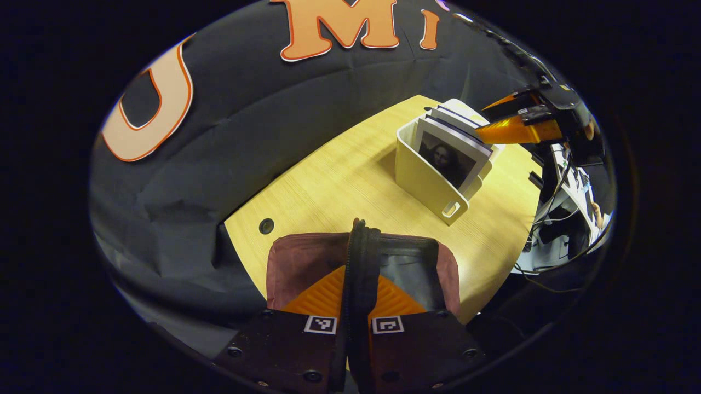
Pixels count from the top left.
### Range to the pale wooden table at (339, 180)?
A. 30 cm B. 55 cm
B.

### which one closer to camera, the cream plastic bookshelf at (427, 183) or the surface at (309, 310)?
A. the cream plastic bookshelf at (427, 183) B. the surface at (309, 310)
B.

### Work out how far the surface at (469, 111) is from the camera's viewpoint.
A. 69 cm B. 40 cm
B.

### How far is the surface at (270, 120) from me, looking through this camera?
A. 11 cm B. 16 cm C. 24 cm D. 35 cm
D.

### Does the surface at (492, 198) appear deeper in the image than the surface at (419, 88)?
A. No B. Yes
A.

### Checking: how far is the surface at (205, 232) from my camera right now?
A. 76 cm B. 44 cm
B.

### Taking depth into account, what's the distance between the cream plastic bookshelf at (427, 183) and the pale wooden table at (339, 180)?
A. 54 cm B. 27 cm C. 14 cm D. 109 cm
B.

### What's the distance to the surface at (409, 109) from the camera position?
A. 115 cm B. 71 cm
B.

